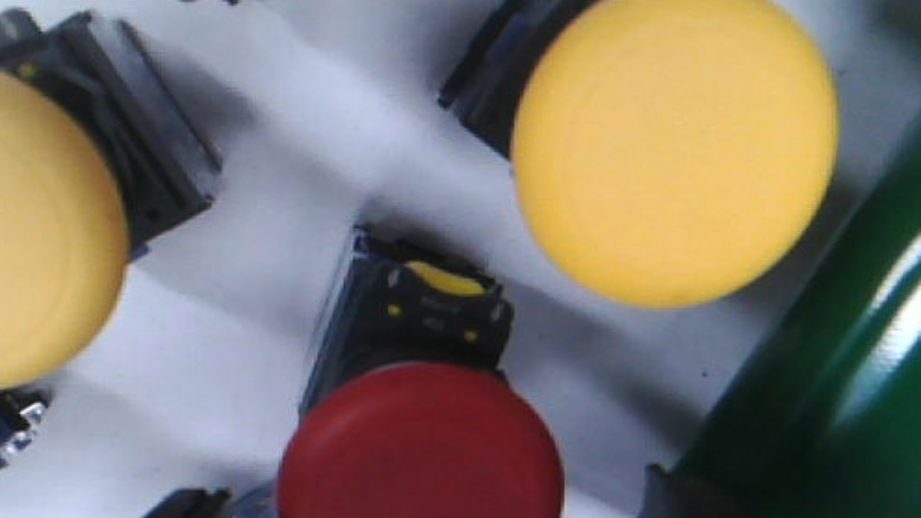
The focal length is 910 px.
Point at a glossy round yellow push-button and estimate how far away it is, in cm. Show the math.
Location: (676, 134)
Endpoints: (513, 142), (836, 142)
Size in pixels = 836 - 513 = 323 px
Real size: about 3.8 cm
Depth = focal length * real size / size in pixels = 910 * 3.8 / 323 = 10.7 cm
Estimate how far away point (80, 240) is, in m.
0.103
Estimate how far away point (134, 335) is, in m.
0.187
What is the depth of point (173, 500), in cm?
11.3
